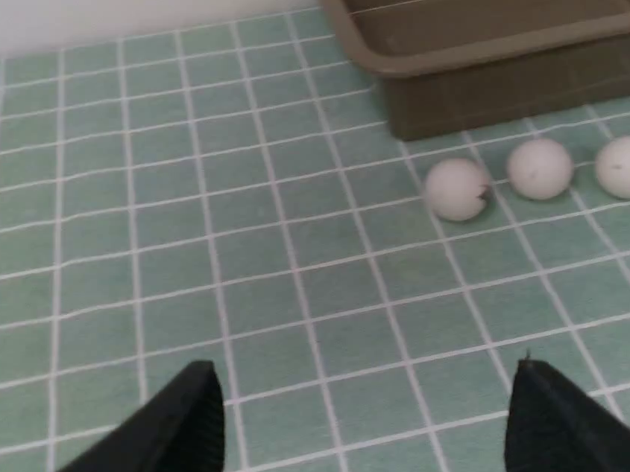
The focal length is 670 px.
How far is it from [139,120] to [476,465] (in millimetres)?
347

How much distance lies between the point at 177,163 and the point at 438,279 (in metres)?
0.205

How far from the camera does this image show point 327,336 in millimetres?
382

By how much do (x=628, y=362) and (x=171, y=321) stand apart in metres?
0.256

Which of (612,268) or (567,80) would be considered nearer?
(612,268)

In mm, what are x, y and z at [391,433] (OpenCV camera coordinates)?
(39, 101, 342)

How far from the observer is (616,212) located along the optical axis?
0.425 m

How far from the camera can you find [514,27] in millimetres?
552

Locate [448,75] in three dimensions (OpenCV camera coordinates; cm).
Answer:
(8.3, -10.0, 41.5)

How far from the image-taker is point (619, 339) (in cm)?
36.6

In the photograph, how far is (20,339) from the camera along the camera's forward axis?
1.299ft

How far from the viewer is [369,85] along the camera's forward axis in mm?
526

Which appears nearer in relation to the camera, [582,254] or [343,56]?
[582,254]

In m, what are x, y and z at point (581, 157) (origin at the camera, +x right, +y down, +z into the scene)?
(0.184, -0.054, 0.458)

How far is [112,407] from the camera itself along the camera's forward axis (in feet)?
1.196

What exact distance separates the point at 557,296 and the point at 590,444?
12.67 inches

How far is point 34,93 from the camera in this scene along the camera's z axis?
21.41 inches

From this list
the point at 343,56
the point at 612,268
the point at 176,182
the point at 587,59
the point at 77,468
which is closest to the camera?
the point at 77,468

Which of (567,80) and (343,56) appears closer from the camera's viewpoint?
(567,80)

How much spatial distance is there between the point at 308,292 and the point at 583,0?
37.6 centimetres

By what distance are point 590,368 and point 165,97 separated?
365 mm

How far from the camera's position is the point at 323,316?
1.283 feet

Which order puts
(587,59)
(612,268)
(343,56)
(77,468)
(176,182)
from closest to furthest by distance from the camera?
(77,468), (612,268), (587,59), (176,182), (343,56)
